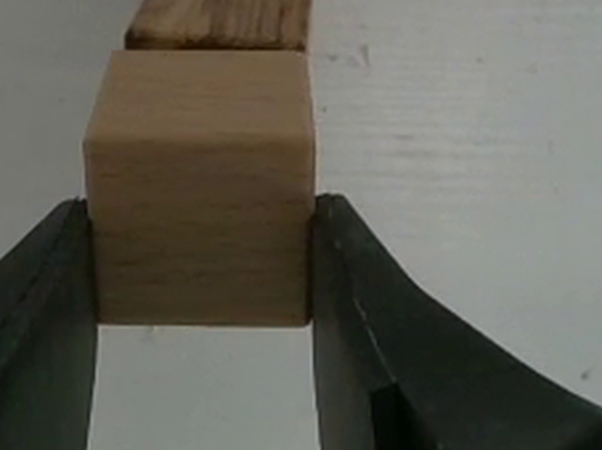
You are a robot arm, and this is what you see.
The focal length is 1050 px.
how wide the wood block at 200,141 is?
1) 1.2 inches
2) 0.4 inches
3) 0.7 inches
1
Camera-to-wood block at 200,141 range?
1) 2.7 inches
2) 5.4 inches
2
